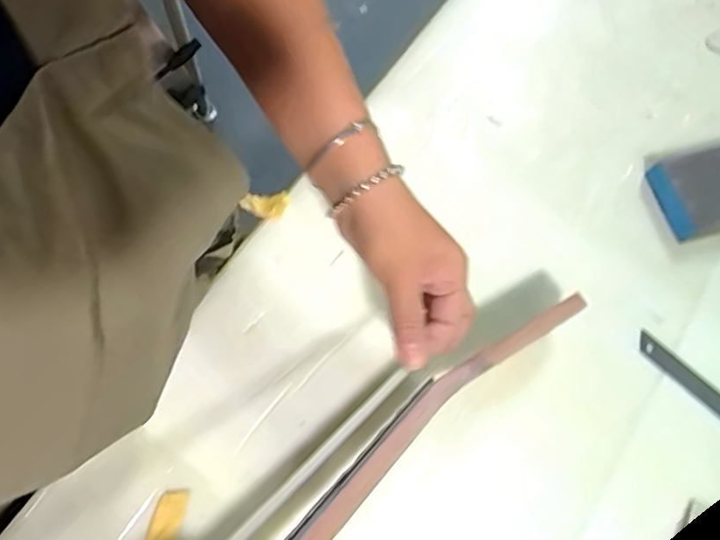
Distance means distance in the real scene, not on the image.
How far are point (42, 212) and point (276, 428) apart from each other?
27.8 centimetres

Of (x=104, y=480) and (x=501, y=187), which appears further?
(x=501, y=187)

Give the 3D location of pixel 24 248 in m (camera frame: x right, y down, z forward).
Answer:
(-0.092, -0.006, 0.150)

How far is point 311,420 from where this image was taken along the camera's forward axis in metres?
0.401

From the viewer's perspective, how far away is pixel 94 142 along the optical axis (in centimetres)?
15.9

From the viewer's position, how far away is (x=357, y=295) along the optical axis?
0.432m

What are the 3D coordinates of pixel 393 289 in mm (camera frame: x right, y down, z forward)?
(20, 12, 331)

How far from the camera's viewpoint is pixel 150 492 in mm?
387

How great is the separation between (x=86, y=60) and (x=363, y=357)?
29.9 cm

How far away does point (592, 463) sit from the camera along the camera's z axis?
41.4 centimetres

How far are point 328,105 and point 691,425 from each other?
1.165ft

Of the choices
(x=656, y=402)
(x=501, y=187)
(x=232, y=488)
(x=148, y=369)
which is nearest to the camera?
(x=148, y=369)

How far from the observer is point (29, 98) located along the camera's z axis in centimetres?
14.0

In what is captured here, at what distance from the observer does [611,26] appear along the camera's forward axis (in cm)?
54.1

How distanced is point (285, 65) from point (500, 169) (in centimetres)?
23.7

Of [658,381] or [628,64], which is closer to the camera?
[658,381]

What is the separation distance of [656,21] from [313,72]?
1.320 feet

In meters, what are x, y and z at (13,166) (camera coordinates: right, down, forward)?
(-0.089, -0.027, 0.140)

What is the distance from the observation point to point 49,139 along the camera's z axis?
147mm

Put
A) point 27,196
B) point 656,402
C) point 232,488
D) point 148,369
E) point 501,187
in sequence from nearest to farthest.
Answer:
point 27,196 → point 148,369 → point 232,488 → point 656,402 → point 501,187

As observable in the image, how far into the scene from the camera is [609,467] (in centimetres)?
41.4

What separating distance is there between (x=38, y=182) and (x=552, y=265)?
1.302 feet

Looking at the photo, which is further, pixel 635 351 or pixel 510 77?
pixel 510 77
